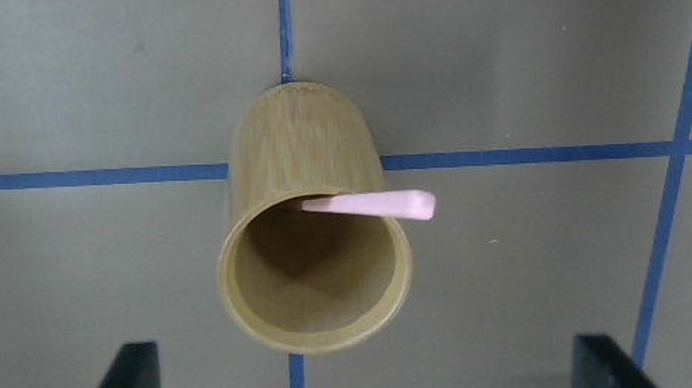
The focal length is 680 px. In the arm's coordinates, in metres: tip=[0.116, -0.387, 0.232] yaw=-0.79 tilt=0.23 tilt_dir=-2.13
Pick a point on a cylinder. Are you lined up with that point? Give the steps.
Cylinder: pixel (312, 282)
Spot straight below the gripper: (313, 96)
Offset right in the image ≈ -0.005 m
Offset up in the image ≈ -0.077 m
Image right, in the arm's axes = (cos(yaw), sin(yaw)) = (cos(-0.79), sin(-0.79)) = (0.704, -0.710)
Image up, in the arm's axes = (-sin(yaw), cos(yaw)) = (0.710, 0.704)
Move = offset right × image right + offset up × image up = -0.005 × (0.704, -0.710) + (-0.077) × (0.710, 0.704) = (-0.058, -0.051) m
New position = tip + move = (0.116, -0.387) + (-0.058, -0.051) = (0.058, -0.438) m
Distance to move = √((-0.058)² + (-0.051)²) = 0.077 m
Lined up (within 0.02 m)? 0.077 ≥ 0.02, so no
